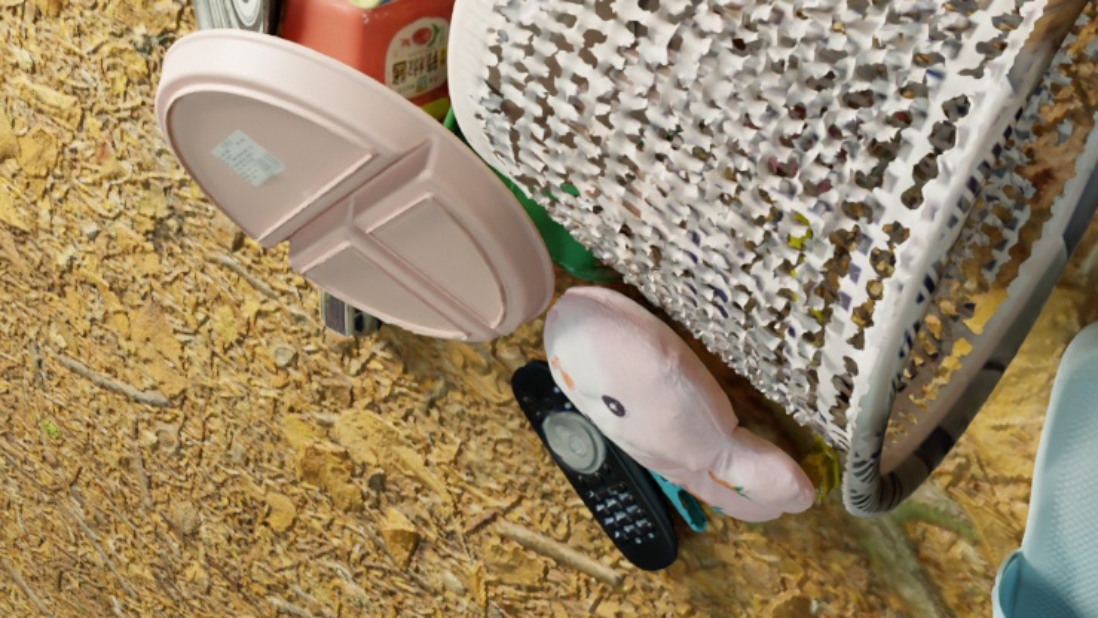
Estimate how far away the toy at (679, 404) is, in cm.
68.6
